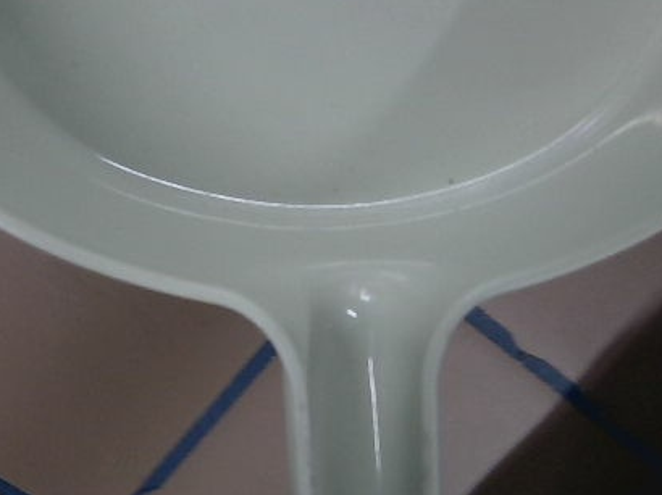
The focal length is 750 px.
For my depth test, please say which of the spot at pixel (643, 492) and the spot at pixel (249, 199) is the farther object. Format: JSON
Answer: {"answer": "spot at pixel (643, 492)"}
Who is nearer to the camera, the spot at pixel (2, 363) or the spot at pixel (338, 26)? Format: JSON
Answer: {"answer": "spot at pixel (338, 26)"}
Which one is farther, camera-wise: the spot at pixel (422, 337) or the spot at pixel (133, 328)? Format: JSON
Answer: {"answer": "spot at pixel (133, 328)"}
Can you tell how far the spot at pixel (356, 20) is from the camera (centimetres)? Round it. Format: JSON
Answer: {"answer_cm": 21}
